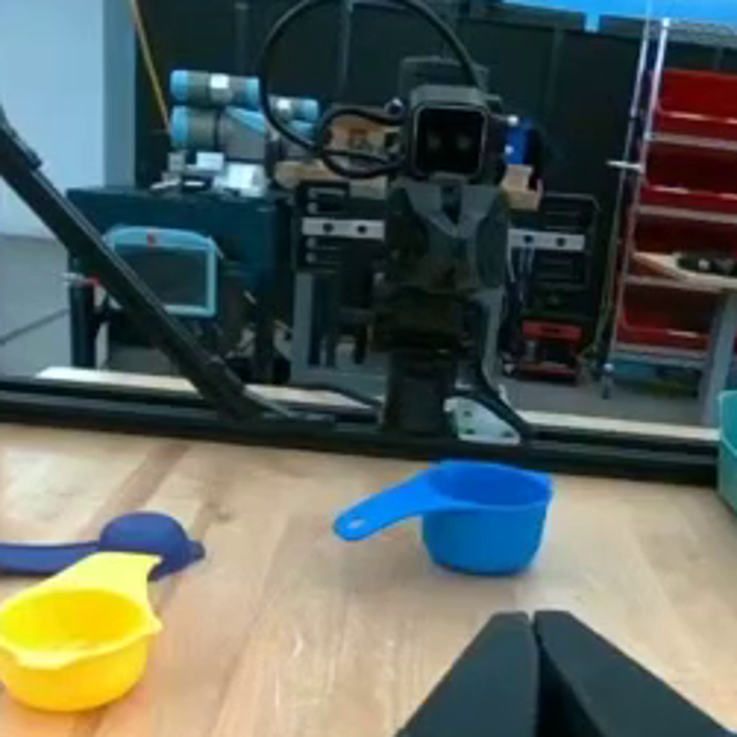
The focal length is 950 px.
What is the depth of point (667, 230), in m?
3.838
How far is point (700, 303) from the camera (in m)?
3.683
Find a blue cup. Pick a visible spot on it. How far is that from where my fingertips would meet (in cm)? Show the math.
Where the fingertips would meet: at (525, 650), depth ~ 10.9 cm
Blue cup: at (477, 500), depth ~ 59.1 cm
Ahead = object depth - fingertip depth = 59.1 - 10.9 = 48.2 cm
Right of the fingertips ~ 1.7 cm
Down from the fingertips ~ -1.1 cm
Total distance = sqrt(ahead**2 + right**2 + down**2) = sqrt(48.2**2 + 1.7**2 + (-1.1)**2) = 48.2 cm
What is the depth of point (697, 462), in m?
0.758
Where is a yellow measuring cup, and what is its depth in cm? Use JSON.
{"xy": [98, 656], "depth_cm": 37.9}
